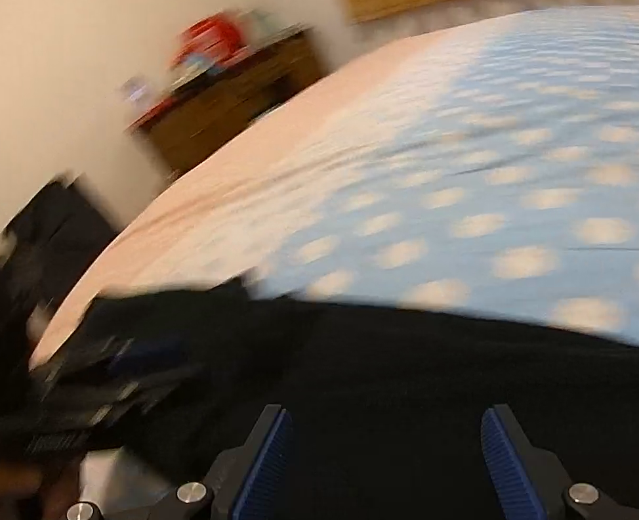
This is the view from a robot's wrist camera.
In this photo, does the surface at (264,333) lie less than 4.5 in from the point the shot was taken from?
No
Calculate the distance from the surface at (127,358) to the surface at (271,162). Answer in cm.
The distance is about 43.4 cm.
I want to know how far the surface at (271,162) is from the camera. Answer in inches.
Around 24.4 in.
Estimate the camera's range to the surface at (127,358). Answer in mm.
247 mm, roughly.
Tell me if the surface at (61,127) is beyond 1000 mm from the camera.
Yes
